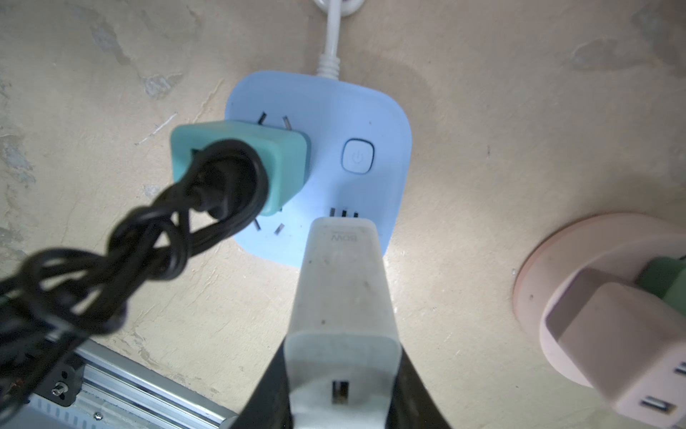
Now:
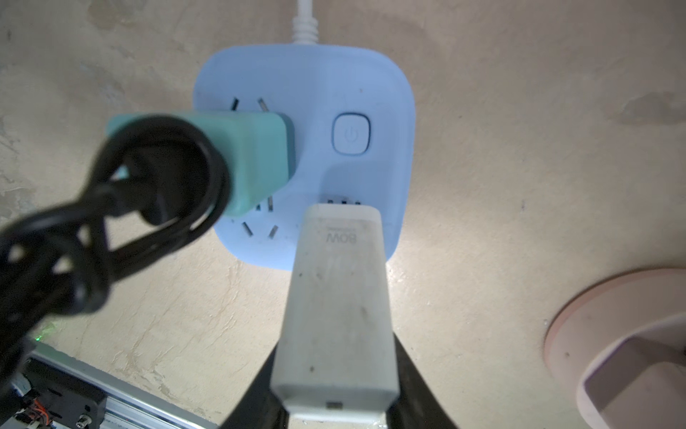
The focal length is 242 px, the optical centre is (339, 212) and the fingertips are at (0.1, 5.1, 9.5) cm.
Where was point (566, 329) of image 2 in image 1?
[531, 274]
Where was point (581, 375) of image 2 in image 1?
[543, 313]
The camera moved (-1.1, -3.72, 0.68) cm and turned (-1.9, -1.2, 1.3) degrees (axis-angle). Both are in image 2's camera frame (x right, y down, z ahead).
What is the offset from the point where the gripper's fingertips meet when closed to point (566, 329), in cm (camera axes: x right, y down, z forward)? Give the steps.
Same point in image 1: (531, 274)
Lens distortion: small
Without the rotation = (531, 274) rotated by (1.9, 1.2, -1.3) degrees = (539, 262)
Disparity in y = 262 - 329 = -67 px
Pixels from centre = 262 - 212 = 50 px
Depth = (focal length · move down - pixels from centre · move ahead) / disparity = (242 · (-3.72) - 50 · 0.68) / (-67) = (-900.24 - 34) / (-67) = -934.24 / (-67) = 13.9 cm
Right of the camera ≈ 13.2 cm
Down from the camera ≈ 6.3 cm
From the fingertips = (right, down, depth) - fingertips = (13.2, 6.3, 13.9) - (0.1, 5.1, 9.5) = (13.1, 1.2, 4.4) cm
Between the fingers? no
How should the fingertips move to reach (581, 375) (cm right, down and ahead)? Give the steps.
Same point in image 1: (543, 313)
Lens distortion: small
Without the rotation = (543, 313) rotated by (1.9, 1.2, -1.3) degrees = (551, 301)
Disparity in y = 301 - 375 = -74 px
Pixels from centre = 301 - 212 = 89 px
Depth = (focal length · move down - pixels from centre · move ahead) / disparity = (242 · (-3.72) - 89 · 0.68) / (-74) = (-900.24 - 60.52) / (-74) = -960.76 / (-74) = 13.0 cm
Right of the camera ≈ 13.1 cm
Down from the camera ≈ 8.2 cm
From the fingertips = (right, down, depth) - fingertips = (13.1, 8.2, 13.0) - (0.1, 5.1, 9.5) = (13.0, 3.1, 3.5) cm
Between the fingers? no
